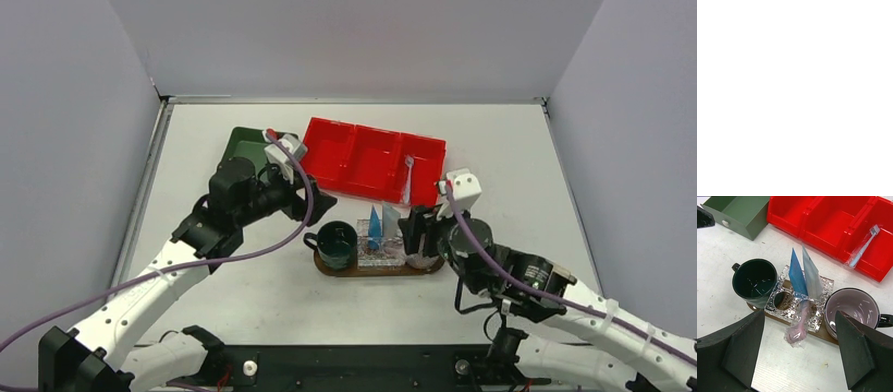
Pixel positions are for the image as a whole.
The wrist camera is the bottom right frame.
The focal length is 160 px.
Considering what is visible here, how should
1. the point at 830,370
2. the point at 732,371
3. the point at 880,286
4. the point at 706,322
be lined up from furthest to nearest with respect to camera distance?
the point at 706,322, the point at 880,286, the point at 830,370, the point at 732,371

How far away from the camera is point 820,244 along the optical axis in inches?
16.14

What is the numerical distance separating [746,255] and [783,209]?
0.593 feet

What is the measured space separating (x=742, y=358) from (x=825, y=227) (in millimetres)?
455

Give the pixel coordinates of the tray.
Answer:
[824,334]

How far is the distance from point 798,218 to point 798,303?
1.069 feet

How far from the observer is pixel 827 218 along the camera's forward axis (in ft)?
1.563

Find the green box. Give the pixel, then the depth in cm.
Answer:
[741, 212], 54.3 cm

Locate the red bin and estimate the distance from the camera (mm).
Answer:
(827, 220), 474 mm

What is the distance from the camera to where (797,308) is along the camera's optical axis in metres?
0.284

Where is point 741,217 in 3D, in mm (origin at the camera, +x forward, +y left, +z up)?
(533, 175, 251)

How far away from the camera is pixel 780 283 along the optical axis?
30.5 centimetres

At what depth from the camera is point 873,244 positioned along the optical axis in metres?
0.424

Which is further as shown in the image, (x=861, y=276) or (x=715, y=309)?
(x=715, y=309)

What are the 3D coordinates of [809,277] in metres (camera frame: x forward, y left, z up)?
(0.234, -0.022, 0.024)

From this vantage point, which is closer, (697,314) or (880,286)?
(880,286)

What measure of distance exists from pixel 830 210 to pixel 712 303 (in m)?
0.429

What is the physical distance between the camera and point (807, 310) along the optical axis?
0.908 feet

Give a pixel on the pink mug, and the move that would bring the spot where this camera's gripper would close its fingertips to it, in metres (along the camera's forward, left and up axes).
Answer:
(852, 312), offset (0.183, -0.117, -0.021)

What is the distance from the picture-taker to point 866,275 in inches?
15.60

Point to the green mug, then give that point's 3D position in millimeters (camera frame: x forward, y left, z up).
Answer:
(755, 282), at (389, 94, 27)

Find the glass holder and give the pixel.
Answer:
[824,288]

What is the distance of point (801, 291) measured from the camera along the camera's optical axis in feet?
0.945
